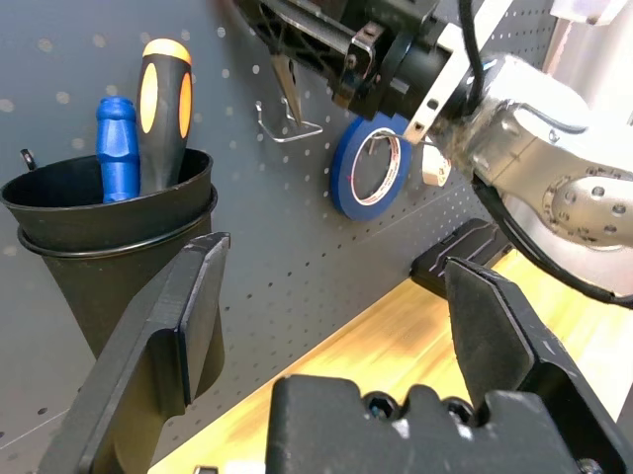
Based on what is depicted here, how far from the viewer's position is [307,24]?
0.21 m

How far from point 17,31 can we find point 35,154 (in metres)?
0.06

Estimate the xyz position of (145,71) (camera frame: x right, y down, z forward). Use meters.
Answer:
(-0.085, -0.084, 0.194)

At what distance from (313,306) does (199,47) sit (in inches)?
11.42

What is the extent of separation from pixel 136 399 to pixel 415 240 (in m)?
0.53

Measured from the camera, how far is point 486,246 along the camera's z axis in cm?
61.9

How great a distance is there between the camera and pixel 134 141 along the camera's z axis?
0.21 m

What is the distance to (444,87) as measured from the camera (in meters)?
0.21

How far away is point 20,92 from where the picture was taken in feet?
0.63

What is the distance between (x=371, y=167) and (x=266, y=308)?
0.18m

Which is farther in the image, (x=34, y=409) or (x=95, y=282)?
(x=34, y=409)

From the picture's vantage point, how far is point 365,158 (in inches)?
15.67

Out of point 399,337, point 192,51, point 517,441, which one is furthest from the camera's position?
point 399,337

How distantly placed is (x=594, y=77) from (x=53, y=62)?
2.677 ft

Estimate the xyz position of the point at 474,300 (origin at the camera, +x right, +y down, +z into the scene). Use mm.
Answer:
(43, 17, 106)

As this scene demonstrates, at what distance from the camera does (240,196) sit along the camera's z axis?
30.8 centimetres

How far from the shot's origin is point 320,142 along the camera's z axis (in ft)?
1.15

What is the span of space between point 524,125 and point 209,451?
0.39 m

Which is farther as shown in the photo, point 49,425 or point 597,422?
point 49,425

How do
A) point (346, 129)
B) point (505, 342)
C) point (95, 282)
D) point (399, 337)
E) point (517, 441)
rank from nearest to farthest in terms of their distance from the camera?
point (517, 441)
point (505, 342)
point (95, 282)
point (346, 129)
point (399, 337)

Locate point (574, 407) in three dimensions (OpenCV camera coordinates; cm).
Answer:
(5.0, 3.2, 7.5)

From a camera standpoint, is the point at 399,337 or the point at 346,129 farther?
the point at 399,337

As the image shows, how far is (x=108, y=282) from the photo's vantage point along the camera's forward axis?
7.20 inches
